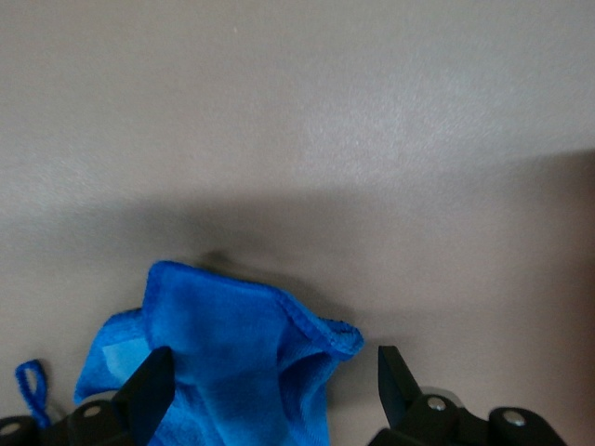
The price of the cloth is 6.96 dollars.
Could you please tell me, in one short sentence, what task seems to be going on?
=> A robot gripper seems to be handling or reaching for a blue cloth.
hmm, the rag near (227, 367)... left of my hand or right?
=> left
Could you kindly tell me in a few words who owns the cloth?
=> I can't tell from the photo.
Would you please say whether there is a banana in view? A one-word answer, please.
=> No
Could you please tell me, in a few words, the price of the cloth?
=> 6.96 dollars
